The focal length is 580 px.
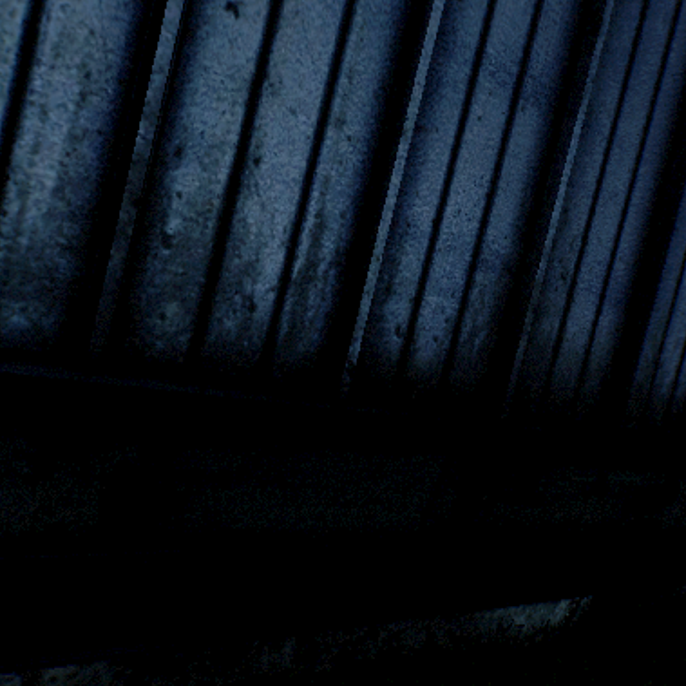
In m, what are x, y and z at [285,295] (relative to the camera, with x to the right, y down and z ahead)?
(-0.33, -0.29, 3.33)

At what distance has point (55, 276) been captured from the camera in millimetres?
2694

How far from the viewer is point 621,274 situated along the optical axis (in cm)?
491

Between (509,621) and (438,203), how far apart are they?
140 inches

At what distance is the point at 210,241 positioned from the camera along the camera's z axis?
3039 millimetres

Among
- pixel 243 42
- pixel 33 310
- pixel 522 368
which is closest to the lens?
pixel 33 310

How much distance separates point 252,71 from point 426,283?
171 cm

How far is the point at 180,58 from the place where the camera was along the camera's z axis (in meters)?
2.76

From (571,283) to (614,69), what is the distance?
167cm

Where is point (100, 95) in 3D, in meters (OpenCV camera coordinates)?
(-1.13, -1.17, 2.62)

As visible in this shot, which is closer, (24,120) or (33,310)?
(24,120)

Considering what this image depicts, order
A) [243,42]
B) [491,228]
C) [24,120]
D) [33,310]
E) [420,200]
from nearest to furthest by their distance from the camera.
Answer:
[24,120] < [33,310] < [243,42] < [420,200] < [491,228]

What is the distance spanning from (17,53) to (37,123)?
0.30 metres

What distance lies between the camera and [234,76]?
9.55 feet

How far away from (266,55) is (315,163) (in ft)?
2.04

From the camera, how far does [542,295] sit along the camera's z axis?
175 inches

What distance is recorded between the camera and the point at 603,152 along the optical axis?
4486 millimetres

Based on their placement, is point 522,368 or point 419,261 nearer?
point 419,261

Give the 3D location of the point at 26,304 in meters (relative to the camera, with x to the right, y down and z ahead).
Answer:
(-1.47, -0.19, 2.66)

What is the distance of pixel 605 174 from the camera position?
4.55 meters

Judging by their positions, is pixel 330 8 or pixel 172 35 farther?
pixel 330 8

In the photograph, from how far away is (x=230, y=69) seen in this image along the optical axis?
9.50 ft

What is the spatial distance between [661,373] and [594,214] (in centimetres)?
189
